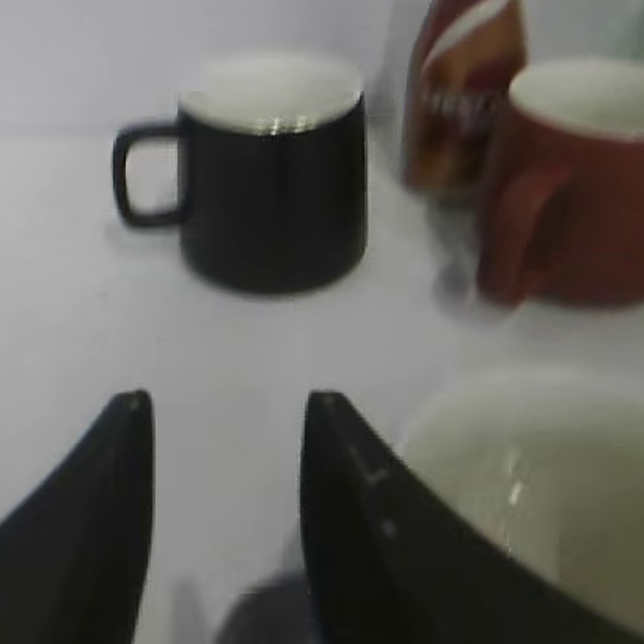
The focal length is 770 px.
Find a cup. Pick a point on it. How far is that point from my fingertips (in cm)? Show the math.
Where the fingertips would meet: at (225, 468), depth ≈ 12.0 cm
Cup: at (267, 126), depth ≈ 30.5 cm
Ahead = object depth - fingertip depth = 30.5 - 12.0 = 18.5 cm
Right of the fingertips ≈ 2.1 cm
Down from the fingertips ≈ -8.0 cm
Total distance = √(ahead² + right² + down²) = √(18.5² + 2.1² + (-8.0)²) = 20.3 cm
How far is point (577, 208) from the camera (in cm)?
30.2
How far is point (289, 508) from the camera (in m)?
0.249
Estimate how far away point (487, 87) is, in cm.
37.2
